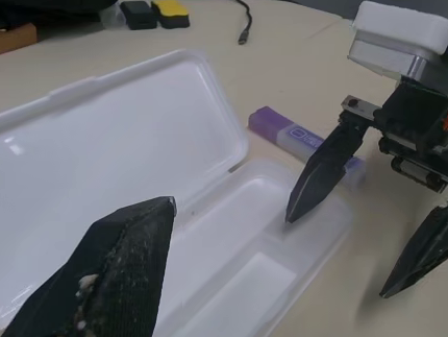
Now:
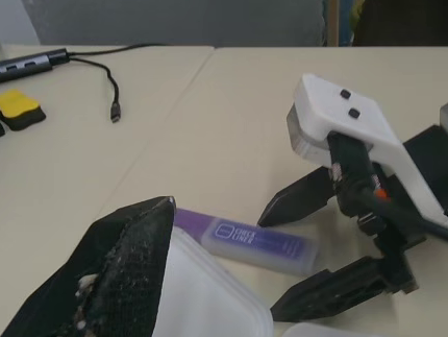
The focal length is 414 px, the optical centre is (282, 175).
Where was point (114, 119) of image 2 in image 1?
[240, 42]
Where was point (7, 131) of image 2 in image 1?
[159, 27]
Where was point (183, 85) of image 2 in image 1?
[305, 35]
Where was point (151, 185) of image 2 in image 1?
[253, 92]
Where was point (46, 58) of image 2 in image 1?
out of view
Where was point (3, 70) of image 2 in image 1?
out of view
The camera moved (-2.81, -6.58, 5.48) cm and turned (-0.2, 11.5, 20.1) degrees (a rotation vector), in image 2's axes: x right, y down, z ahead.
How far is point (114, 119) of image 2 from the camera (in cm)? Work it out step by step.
Same point in image 1: (240, 42)
Lens distortion: small
Without the rotation = (240, 42) rotated by (0.2, -11.5, -20.1) degrees = (108, 72)
Parallax in y = 72 - 119 = -47 px
Pixels from centre = 72 - 175 = -103 px
Depth = (focal length × move down - pixels from centre × move ahead) / parallax = (414 × (-6.58) - (-103) × 5.48) / (-47) = (-2724.12 - (-564.44)) / (-47) = -2159.68 / (-47) = 46.0 cm
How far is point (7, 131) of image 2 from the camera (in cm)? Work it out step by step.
Same point in image 1: (159, 27)
Lens distortion: small
Without the rotation = (159, 27) rotated by (0.2, -11.5, -20.1) degrees = (13, 83)
Parallax in y = 83 - 131 = -48 px
Pixels from centre = 83 - 175 = -92 px
Depth = (focal length × move down - pixels from centre × move ahead) / parallax = (414 × (-6.58) - (-92) × 5.48) / (-48) = (-2724.12 - (-504.16)) / (-48) = -2219.96 / (-48) = 46.2 cm
